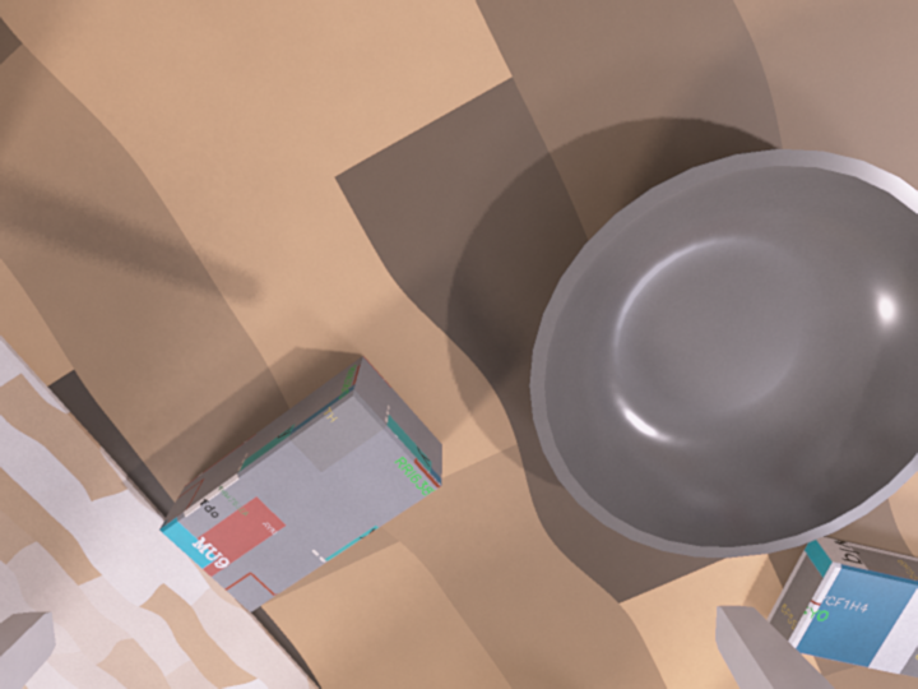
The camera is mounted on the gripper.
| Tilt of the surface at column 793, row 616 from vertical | 1° |
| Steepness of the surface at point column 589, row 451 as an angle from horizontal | 52° |
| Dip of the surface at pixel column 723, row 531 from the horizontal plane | 65° |
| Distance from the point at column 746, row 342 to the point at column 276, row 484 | 4.4 in |
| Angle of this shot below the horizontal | 68° |
